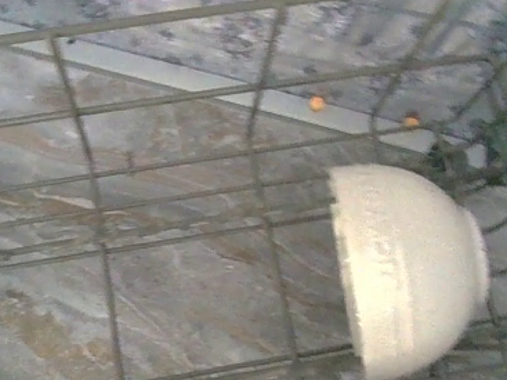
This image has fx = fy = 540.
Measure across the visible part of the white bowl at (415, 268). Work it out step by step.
Physical size ≈ 9.3 cm
Edges: (397, 169), (430, 363)
Size in the image = √((430 - 397)² + (363 - 169)²) = 197 px
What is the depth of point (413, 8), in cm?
33.8
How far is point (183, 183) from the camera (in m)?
0.405
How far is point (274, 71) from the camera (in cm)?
42.9
